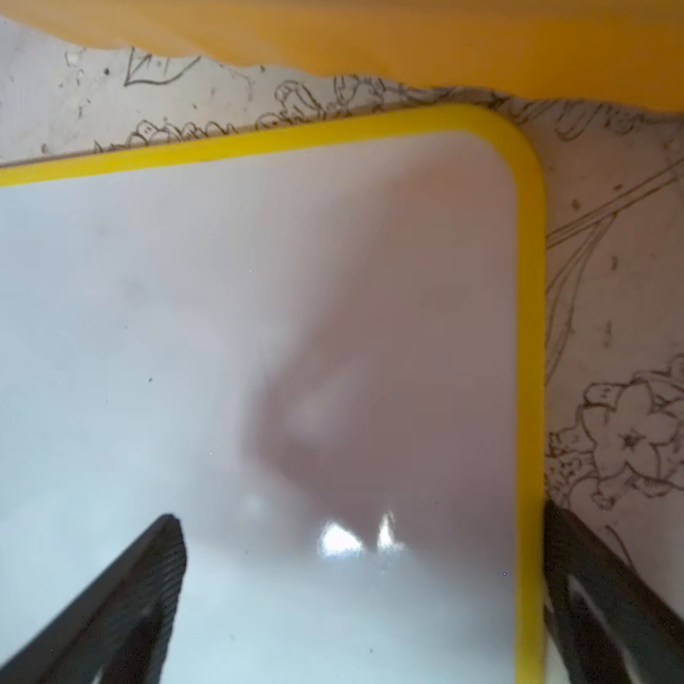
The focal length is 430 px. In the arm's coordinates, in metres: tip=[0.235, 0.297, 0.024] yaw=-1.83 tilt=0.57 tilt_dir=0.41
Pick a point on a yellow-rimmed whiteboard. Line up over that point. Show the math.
Yellow-rimmed whiteboard: pixel (229, 332)
Spot straight below the gripper: (388, 504)
Gap right in the image ≈ -0.048 m
Gap up in the image ≈ 0.040 m
Image right, in the arm's axes = (cos(yaw), sin(yaw)) = (cos(-1.83), sin(-1.83)) = (-0.256, -0.967)
Image up, in the arm's axes = (-sin(yaw), cos(yaw)) = (0.967, -0.256)
Move = gap right × image right + gap up × image up = -0.048 × (-0.256, -0.967) + 0.040 × (0.967, -0.256) = (0.051, 0.036) m
New position = tip + move = (0.235, 0.297) + (0.051, 0.036) = (0.286, 0.333) m
Distance to move = √(0.051² + 0.036²) = 0.062 m
Lined up to begin with (within 0.02 m)? 0.062 ≥ 0.02, so no
